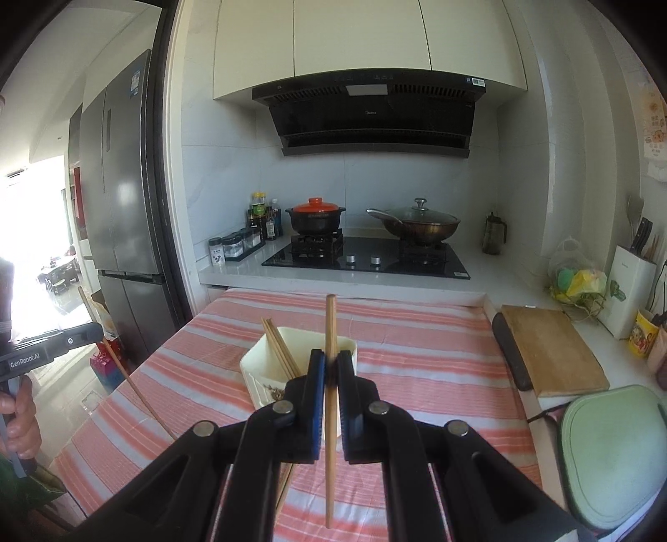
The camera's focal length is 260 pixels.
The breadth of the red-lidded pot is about 203 millimetres.
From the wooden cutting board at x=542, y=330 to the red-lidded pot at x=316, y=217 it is 852 millimetres.
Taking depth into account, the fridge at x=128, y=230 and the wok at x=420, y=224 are 1230 millimetres apart.
